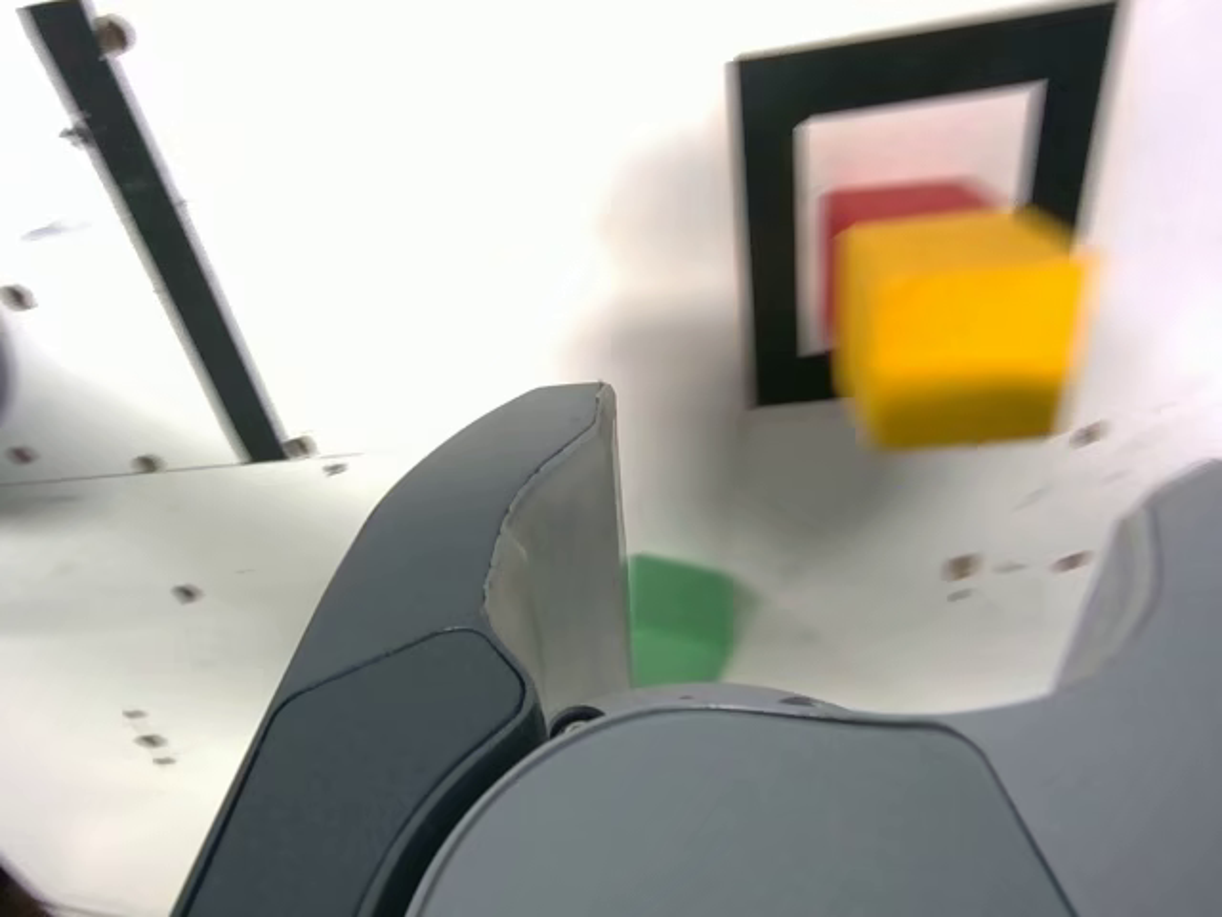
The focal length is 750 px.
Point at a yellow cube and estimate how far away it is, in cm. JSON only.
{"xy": [955, 325], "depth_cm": 15.0}
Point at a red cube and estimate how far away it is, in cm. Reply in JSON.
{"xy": [900, 205], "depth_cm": 19.6}
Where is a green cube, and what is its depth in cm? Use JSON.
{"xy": [680, 619], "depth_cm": 29.6}
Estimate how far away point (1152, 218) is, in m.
0.211
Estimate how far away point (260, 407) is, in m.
0.267
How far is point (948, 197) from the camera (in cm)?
19.6
